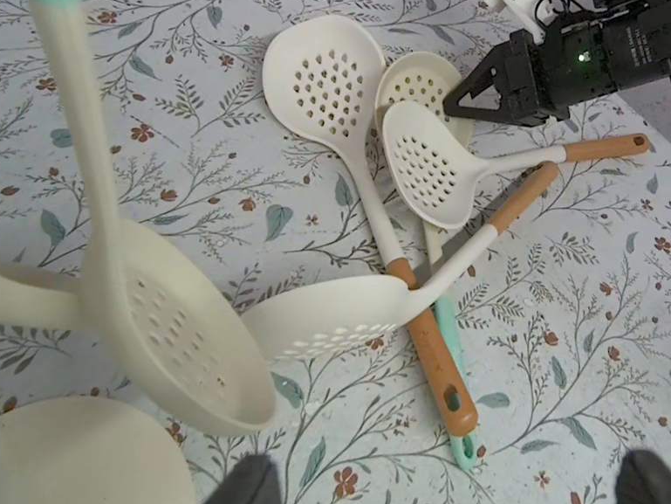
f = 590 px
<question>Say the depth of the skimmer seen at column 414, row 74. Use a full sentence.</question>
<answer>By my estimate, the skimmer seen at column 414, row 74 is 53.3cm from the camera.</answer>
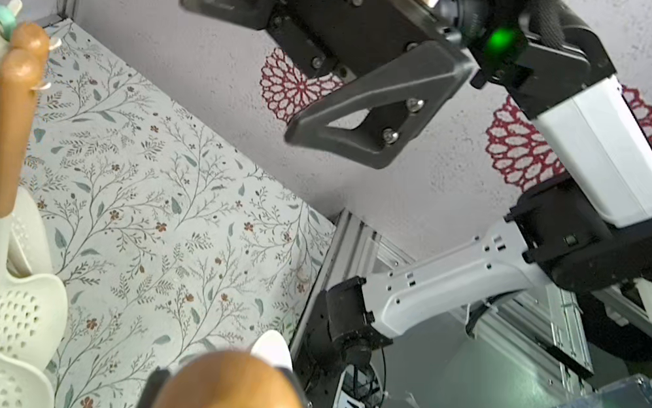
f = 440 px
<question>Say the depth of the point at column 340, row 293. Use a full sentence.</question>
<answer>By my estimate, the point at column 340, row 293 is 65.1cm from the camera.</answer>
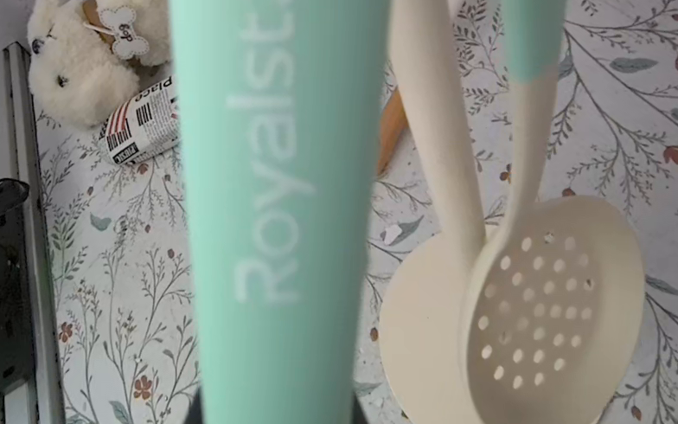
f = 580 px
<question>Say the depth of the skimmer seen at column 278, row 117. Use a full sentence.</question>
<answer>By my estimate, the skimmer seen at column 278, row 117 is 4.8cm from the camera.</answer>
